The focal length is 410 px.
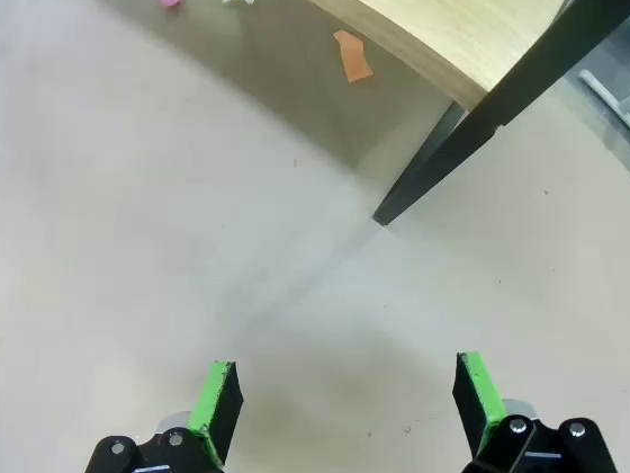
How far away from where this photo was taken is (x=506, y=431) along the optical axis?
0.283 ft

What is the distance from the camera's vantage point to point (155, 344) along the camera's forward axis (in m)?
0.242

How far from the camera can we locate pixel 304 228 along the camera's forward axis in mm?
264

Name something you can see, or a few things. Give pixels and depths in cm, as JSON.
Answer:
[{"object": "orange scrap", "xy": [352, 55], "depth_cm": 28.8}]

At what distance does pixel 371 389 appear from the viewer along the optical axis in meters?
0.249

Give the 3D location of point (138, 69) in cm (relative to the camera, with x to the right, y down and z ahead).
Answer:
(-13.6, -12.9, 27.5)

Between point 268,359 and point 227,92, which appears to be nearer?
point 268,359

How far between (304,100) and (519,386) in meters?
0.262

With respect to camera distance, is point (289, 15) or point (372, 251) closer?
point (372, 251)

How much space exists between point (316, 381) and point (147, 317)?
0.383 ft

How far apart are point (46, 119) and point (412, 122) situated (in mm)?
284

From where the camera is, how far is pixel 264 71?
28.3 cm

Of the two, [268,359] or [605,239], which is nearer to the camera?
[268,359]

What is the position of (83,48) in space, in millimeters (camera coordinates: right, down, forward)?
(-193, -157, 274)

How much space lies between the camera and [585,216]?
28.7 cm

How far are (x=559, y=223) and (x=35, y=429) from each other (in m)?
0.431

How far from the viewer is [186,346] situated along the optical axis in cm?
24.3

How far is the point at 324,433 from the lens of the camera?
24.1 centimetres
